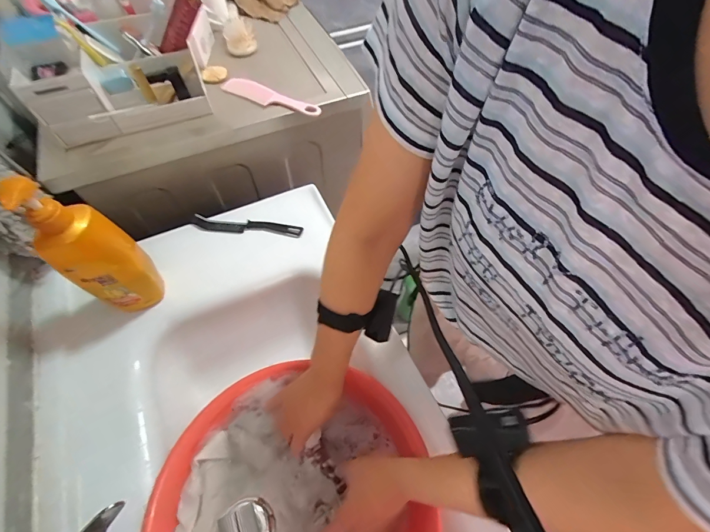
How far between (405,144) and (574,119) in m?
0.127

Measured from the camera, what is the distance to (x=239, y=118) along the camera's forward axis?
63.0 centimetres

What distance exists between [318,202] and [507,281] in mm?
501

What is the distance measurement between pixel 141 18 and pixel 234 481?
0.744 m

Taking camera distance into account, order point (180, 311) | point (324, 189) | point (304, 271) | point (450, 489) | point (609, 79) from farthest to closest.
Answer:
point (324, 189) > point (304, 271) > point (180, 311) > point (450, 489) > point (609, 79)

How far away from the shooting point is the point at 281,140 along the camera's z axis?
679 mm

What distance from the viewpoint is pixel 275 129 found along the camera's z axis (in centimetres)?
65.4

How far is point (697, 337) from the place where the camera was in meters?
0.167

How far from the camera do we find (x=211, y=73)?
691mm

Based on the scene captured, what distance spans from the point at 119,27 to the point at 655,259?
2.608ft

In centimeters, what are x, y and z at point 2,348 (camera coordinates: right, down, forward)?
(-46.5, 10.8, 44.9)

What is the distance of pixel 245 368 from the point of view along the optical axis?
2.071 feet

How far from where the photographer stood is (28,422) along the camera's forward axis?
434mm

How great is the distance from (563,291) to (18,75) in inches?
30.52

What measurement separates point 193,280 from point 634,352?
2.010 ft

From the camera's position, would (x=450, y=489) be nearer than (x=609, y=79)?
No

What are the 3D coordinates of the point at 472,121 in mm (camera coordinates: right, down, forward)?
(78, -97, 228)

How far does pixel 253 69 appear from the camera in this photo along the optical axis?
72.4cm

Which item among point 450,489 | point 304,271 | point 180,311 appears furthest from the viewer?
point 304,271

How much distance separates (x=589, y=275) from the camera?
201mm

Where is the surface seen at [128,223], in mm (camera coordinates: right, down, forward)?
(-449, -83, 675)

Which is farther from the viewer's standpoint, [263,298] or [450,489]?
[263,298]

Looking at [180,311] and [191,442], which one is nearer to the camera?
[191,442]
